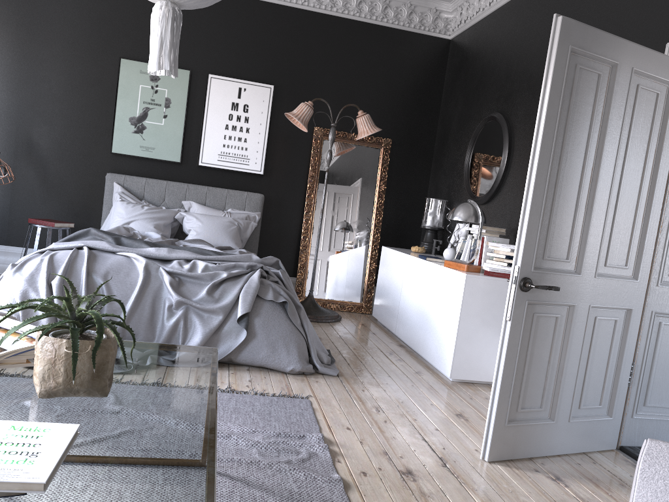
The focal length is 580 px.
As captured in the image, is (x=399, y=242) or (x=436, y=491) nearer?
(x=436, y=491)

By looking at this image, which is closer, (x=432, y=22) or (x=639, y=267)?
(x=639, y=267)

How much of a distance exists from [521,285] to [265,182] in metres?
4.51

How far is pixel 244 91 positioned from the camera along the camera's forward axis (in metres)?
6.80

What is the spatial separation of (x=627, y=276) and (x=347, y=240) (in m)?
4.05

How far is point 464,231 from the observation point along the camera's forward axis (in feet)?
17.9

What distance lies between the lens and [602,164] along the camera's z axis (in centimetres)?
320

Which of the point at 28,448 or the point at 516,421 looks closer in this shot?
the point at 28,448

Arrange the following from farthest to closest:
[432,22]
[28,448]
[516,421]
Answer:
[432,22], [516,421], [28,448]

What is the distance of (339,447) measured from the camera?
10.2 feet

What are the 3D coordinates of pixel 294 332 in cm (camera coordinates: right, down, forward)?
(-30, 53, 438)

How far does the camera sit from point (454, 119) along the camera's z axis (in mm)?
6837

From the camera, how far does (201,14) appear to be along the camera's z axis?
6655 mm

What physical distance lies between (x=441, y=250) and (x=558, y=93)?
3839 millimetres

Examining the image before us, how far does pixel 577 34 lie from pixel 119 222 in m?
4.70

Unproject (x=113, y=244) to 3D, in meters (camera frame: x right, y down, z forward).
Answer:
(-1.77, -0.14, 4.64)

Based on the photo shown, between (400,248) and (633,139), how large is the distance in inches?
168

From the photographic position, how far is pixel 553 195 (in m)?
3.10

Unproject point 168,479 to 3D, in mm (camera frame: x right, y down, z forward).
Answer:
(-393, 514, 1374)

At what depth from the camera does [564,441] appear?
3.39m

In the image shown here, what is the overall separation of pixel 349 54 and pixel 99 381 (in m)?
6.06

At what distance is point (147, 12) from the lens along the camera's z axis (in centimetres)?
654

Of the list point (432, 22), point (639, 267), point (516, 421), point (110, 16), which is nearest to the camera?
point (516, 421)
